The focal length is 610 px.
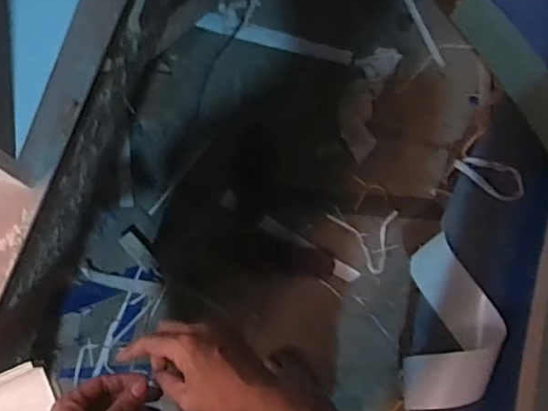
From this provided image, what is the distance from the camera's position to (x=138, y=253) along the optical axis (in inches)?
58.97

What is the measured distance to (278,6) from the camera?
165.6cm

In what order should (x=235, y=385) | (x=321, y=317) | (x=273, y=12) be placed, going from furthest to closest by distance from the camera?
1. (x=273, y=12)
2. (x=321, y=317)
3. (x=235, y=385)

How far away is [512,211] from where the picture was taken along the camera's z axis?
4.656 ft

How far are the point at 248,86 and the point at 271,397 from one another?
3.740ft

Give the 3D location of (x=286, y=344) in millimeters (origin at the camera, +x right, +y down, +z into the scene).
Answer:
(29, 340, 1471)

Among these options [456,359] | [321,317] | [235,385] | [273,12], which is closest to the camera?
[235,385]

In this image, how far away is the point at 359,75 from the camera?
1.600 meters

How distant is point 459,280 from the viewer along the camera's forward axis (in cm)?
138.1

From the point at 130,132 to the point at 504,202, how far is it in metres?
0.913

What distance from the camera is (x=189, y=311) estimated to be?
58.66 inches

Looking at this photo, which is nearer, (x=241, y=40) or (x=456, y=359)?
(x=456, y=359)

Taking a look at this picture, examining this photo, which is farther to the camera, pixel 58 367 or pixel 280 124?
pixel 280 124

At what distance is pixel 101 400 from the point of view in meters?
0.588

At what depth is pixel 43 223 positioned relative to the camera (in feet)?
2.786

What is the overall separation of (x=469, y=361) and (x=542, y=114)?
0.546 meters

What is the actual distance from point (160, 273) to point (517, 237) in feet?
2.771

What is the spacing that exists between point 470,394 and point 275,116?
80.6cm

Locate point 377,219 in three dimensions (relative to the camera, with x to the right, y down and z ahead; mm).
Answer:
(258, 37, 1541)

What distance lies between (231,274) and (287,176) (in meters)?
0.293

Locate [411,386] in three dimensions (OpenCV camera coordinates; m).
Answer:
(0.301, 0.400, 1.343)

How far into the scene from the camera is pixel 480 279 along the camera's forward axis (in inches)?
54.14
